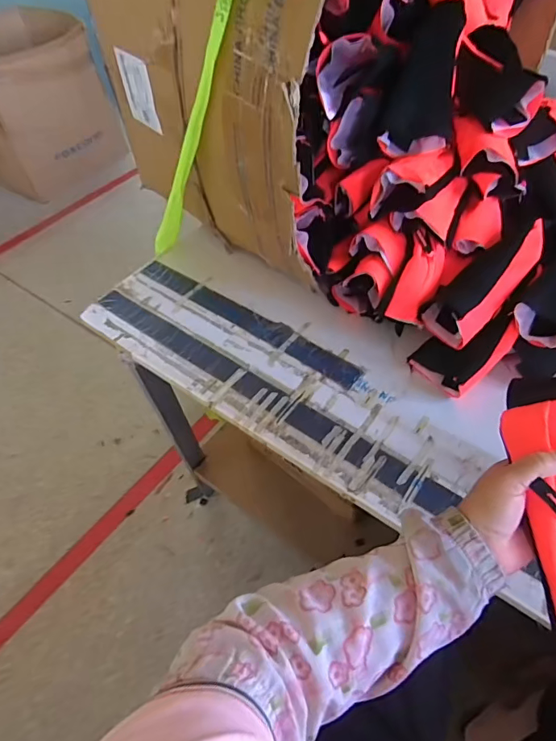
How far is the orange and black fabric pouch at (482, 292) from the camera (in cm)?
65.2
